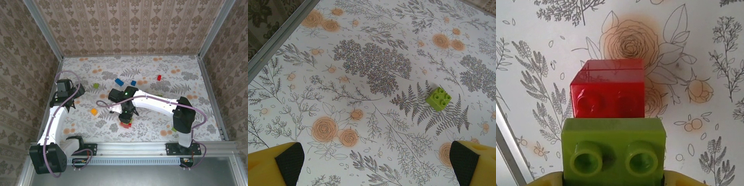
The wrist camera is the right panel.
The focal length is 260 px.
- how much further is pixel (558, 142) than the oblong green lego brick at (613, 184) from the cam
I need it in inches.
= 5.2
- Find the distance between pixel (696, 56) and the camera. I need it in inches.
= 7.0
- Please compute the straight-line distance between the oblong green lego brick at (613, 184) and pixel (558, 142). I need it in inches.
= 5.6
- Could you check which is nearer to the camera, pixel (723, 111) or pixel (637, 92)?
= pixel (637, 92)
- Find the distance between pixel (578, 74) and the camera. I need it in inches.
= 4.8
